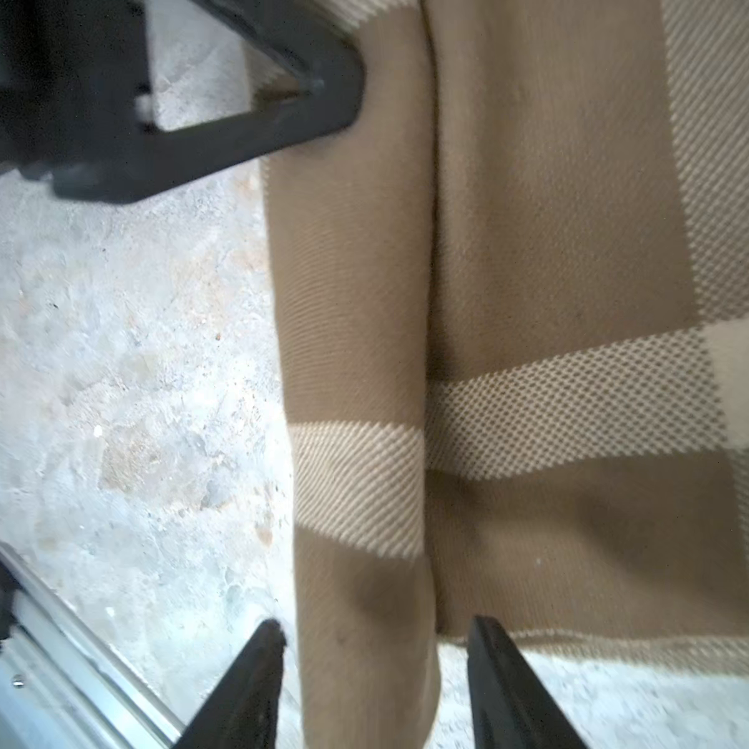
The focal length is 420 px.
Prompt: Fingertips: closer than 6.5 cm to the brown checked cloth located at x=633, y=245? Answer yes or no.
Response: No.

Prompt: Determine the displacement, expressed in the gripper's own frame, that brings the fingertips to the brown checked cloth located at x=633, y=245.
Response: Right by 7.5 cm, then up by 6.9 cm, then forward by 6.8 cm.

